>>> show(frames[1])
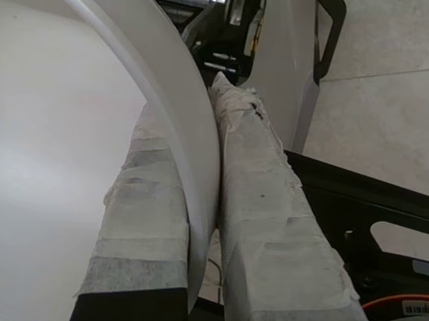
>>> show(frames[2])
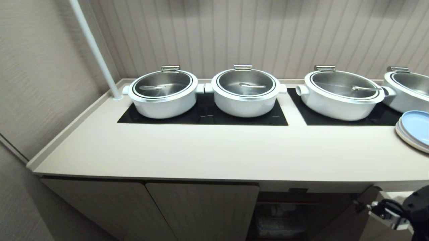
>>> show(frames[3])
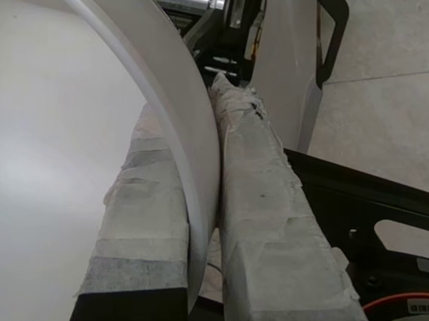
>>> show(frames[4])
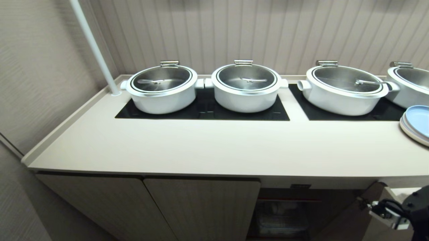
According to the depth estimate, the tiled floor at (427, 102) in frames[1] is 1.102 metres from the camera.
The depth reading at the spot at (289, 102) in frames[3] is 0.906 metres.
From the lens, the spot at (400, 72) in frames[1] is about 1.083 metres away.
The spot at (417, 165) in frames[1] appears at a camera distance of 1.182 metres.
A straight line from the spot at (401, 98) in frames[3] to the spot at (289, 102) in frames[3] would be 0.321 metres long.
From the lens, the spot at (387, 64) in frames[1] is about 1.080 metres away.
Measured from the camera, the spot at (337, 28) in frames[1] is 0.862 metres away.
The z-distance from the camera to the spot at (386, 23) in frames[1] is 1.036 metres.
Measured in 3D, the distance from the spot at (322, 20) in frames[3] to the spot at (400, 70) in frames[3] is 0.286 metres.
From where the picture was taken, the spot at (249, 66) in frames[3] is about 0.899 metres away.
